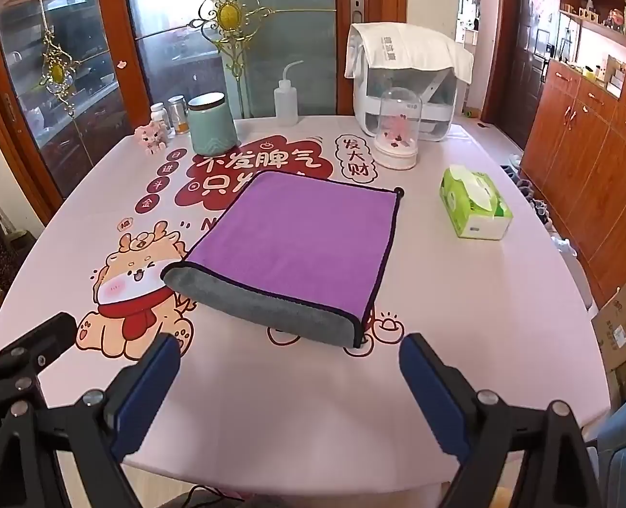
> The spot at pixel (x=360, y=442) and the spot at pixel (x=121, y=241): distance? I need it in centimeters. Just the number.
51.4
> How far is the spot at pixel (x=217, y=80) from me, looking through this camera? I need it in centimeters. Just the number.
75.6
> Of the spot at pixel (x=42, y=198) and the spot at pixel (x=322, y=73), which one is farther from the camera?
spot at pixel (x=42, y=198)
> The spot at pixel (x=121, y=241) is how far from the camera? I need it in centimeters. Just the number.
47.2
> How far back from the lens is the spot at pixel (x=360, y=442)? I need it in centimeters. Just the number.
27.4
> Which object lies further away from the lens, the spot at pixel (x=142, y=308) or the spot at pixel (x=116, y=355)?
spot at pixel (x=142, y=308)
